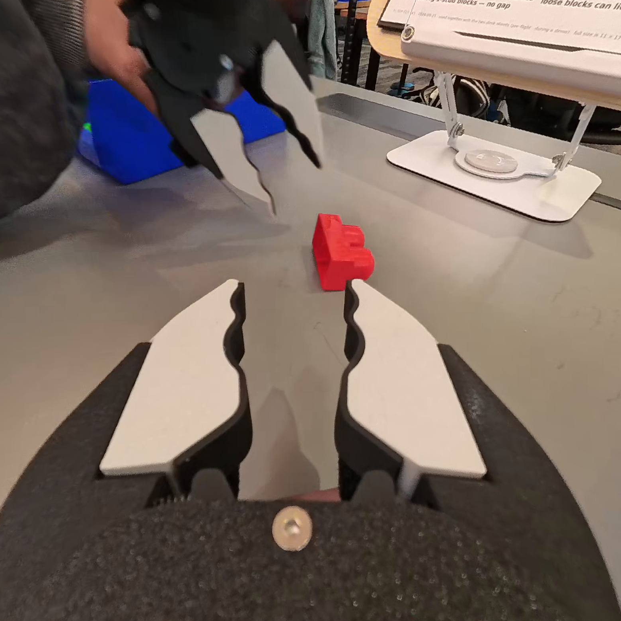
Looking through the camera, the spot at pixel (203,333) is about 94 mm away.
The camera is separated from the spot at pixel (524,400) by 202 mm.
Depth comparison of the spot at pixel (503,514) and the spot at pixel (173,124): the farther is the spot at pixel (173,124).
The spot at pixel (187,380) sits 78 mm from the camera.
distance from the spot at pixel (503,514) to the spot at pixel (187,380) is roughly 69 mm
